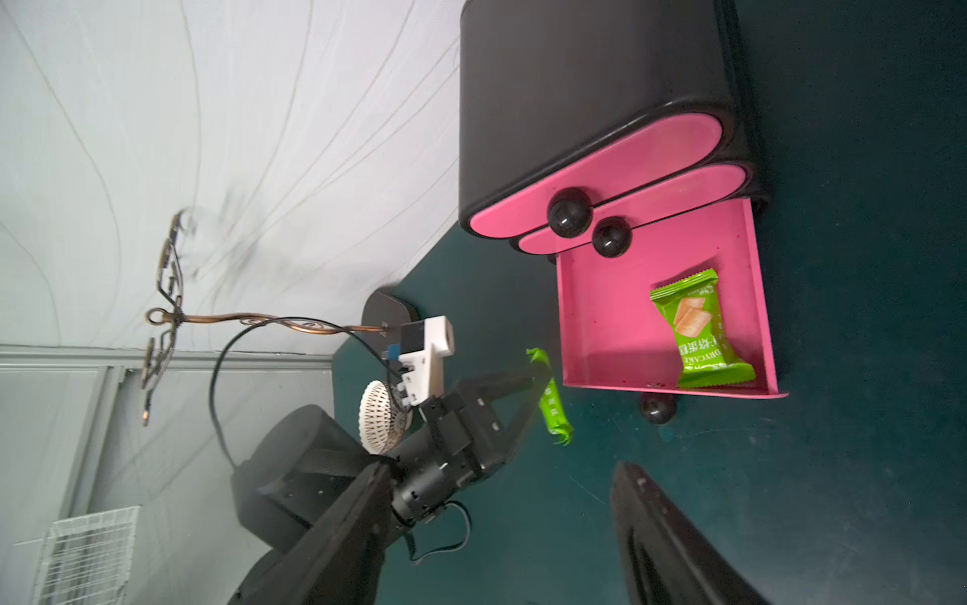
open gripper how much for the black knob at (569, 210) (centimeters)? Approximately 2.9 cm
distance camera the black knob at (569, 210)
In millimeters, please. Approximately 224 mm
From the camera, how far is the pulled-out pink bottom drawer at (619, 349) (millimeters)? Approximately 338 mm
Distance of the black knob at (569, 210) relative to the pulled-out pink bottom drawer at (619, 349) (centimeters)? Approximately 17.1 cm
